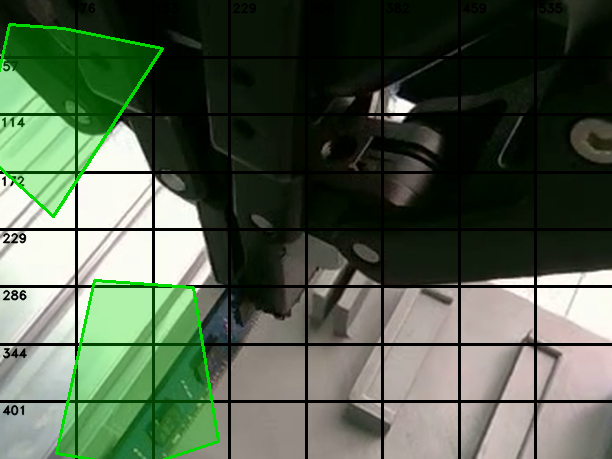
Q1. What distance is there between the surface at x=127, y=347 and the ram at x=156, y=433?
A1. 4.7 in

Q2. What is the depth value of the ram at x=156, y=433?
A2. 6.1 in

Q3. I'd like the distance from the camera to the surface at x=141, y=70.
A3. 3.7 in

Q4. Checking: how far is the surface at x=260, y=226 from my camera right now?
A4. 5.0 in

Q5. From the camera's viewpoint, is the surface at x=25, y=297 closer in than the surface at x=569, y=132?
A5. no

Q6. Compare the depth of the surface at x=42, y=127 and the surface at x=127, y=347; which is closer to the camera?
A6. the surface at x=127, y=347

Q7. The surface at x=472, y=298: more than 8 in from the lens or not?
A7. yes

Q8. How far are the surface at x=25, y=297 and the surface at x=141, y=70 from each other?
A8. 8.3 in

